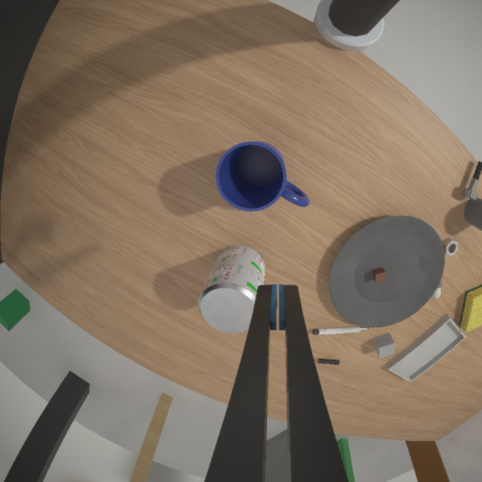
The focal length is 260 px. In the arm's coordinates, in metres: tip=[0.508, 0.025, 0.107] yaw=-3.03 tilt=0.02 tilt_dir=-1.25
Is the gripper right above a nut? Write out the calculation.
Nut: pixel (452, 248)
Where the gripper would land: (278, 194)
Gap right in the image ≈ 0.293 m
Gap up in the image ≈ -0.095 m
Image right, in the arm's axes = (cos(yaw), sin(yaw)) = (cos(-3.03), sin(-3.03)) = (-0.994, -0.111)
Image up, in the arm's axes = (-sin(yaw), cos(yaw)) = (0.111, -0.994)
Move = gap right × image right + gap up × image up = 0.293 × (-0.994, -0.111) + (-0.095) × (0.111, -0.994) = (-0.302, 0.062) m
Target = tip + move = (0.508, 0.025) + (-0.302, 0.062) = (0.206, 0.087) m
Distance to move = √((-0.302)² + 0.062²) = 0.308 m
Lined up (within 0.02 m)? 0.308 ≥ 0.02, so no
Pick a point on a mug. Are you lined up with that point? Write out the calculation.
Mug: pixel (255, 178)
Where the gripper would land: (278, 194)
Gap right in the image ≈ -0.031 m
Gap up in the image ≈ 0.005 m
Image right, in the arm's axes = (cos(yaw), sin(yaw)) = (cos(-3.03), sin(-3.03)) = (-0.994, -0.111)
Image up, in the arm's axes = (-sin(yaw), cos(yaw)) = (0.111, -0.994)
Move = gap right × image right + gap up × image up = -0.031 × (-0.994, -0.111) + 0.005 × (0.111, -0.994) = (0.031, -0.002) m
Target = tip + move = (0.508, 0.025) + (0.031, -0.002) = (0.539, 0.023) m
Distance to move = √(0.031² + (-0.002)²) = 0.031 m
Lined up (within 0.02 m)? 0.031 ≥ 0.02, so no
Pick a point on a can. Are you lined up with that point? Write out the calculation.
Can: pixel (232, 289)
Where the gripper would land: (278, 194)
Gap right in the image ≈ -0.049 m
Gap up in the image ≈ -0.096 m
Image right, in the arm's axes = (cos(yaw), sin(yaw)) = (cos(-3.03), sin(-3.03)) = (-0.994, -0.111)
Image up, in the arm's axes = (-sin(yaw), cos(yaw)) = (0.111, -0.994)
Move = gap right × image right + gap up × image up = -0.049 × (-0.994, -0.111) + (-0.096) × (0.111, -0.994) = (0.038, 0.101) m
Target = tip + move = (0.508, 0.025) + (0.038, 0.101) = (0.546, 0.126) m
Distance to move = √(0.038² + 0.101²) = 0.108 m
Lined up (within 0.02 m)? 0.108 ≥ 0.02, so no
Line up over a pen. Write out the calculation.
Pen: pixel (338, 330)
Where the gripper would land: (278, 194)
Gap right in the image ≈ 0.106 m
Gap up in the image ≈ -0.249 m
Image right, in the arm's axes = (cos(yaw), sin(yaw)) = (cos(-3.03), sin(-3.03)) = (-0.994, -0.111)
Image up, in the arm's axes = (-sin(yaw), cos(yaw)) = (0.111, -0.994)
Move = gap right × image right + gap up × image up = 0.106 × (-0.994, -0.111) + (-0.249) × (0.111, -0.994) = (-0.133, 0.236) m
Target = tip + move = (0.508, 0.025) + (-0.133, 0.236) = (0.375, 0.261) m
Distance to move = √((-0.133)² + 0.236²) = 0.271 m
Lined up before the move (within 0.02 m)? 0.271 ≥ 0.02, so no
